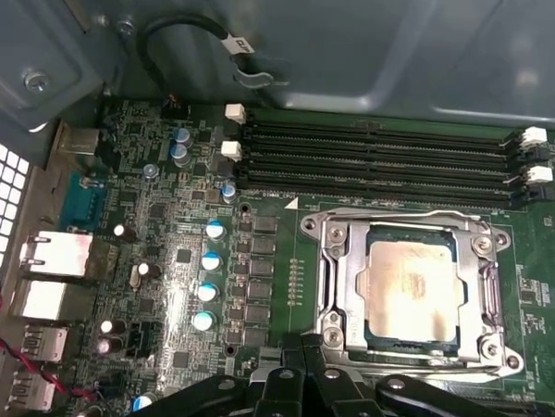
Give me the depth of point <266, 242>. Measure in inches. Close to 6.7 in.
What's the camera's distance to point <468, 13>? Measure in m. 0.132 m.
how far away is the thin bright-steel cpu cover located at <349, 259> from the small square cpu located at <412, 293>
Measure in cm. approx 3.1 cm
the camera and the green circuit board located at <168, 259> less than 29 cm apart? yes
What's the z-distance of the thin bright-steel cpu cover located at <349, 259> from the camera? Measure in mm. Its depth is about 169 mm.
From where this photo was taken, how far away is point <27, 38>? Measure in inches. Roughly 4.4 in.
